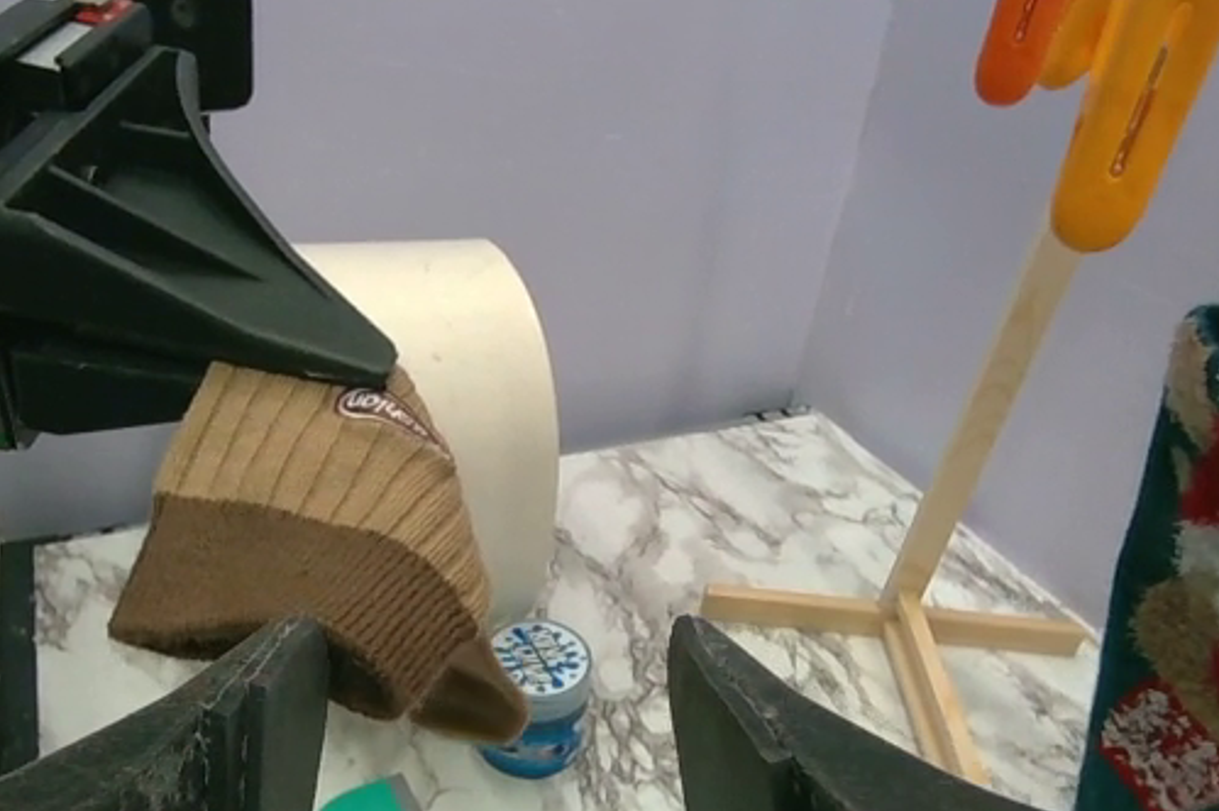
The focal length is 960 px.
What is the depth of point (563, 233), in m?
0.776
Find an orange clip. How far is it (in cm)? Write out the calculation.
Pixel: (1024, 47)
Opposite edges: (998, 0), (1058, 20)
Span in the image = √((1058 − 998)² + (20 − 0)²) = 63 px
Actual span ≈ 1.5 cm
Distance = focal length × actual span ÷ span in the image = 960 × 1.5 ÷ 63 = 22.9 cm
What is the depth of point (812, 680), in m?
0.647
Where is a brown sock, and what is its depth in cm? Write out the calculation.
Pixel: (309, 499)
Opposite edges: (157, 475), (485, 572)
Span in the image = √((485 − 157)² + (572 − 475)²) = 342 px
Actual span ≈ 6.3 cm
Distance = focal length × actual span ÷ span in the image = 960 × 6.3 ÷ 342 = 17.7 cm
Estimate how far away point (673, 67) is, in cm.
73.2
